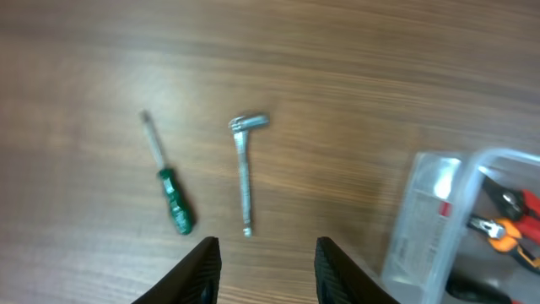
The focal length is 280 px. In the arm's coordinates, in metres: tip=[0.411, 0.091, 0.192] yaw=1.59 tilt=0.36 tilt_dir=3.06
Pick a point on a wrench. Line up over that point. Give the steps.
Wrench: at (245, 176)
Where the gripper would land: (262, 165)
Error right in the picture ≈ -0.020 m
Error up in the picture ≈ -0.012 m
Picture right, in the arm's axes = (cos(yaw), sin(yaw)) = (cos(1.59), sin(1.59)) = (-0.019, 1.000)
Picture up, in the arm's axes = (-sin(yaw), cos(yaw)) = (-1.000, -0.019)
Move = error right × picture right + error up × picture up = -0.020 × (-0.019, 1.000) + (-0.012) × (-1.000, -0.019) = (0.012, -0.020) m
Target = tip + move = (0.411, 0.091) + (0.012, -0.020) = (0.423, 0.071) m
Distance to move = √(0.012² + (-0.020)²) = 0.023 m
Lined up already (within 0.02 m)? 0.023 ≥ 0.02, so no
